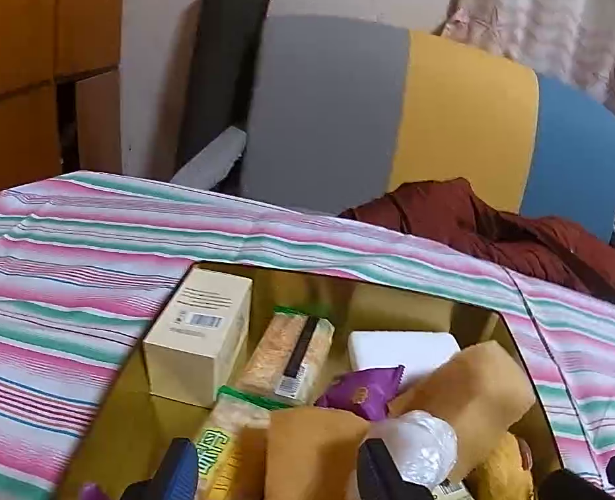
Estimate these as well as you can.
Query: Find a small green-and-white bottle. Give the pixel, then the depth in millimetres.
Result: not in frame
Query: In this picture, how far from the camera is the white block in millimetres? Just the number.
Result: 313
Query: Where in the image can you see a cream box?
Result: <200, 334>
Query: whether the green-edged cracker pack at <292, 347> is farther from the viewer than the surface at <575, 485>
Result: yes
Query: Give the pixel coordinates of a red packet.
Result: not in view
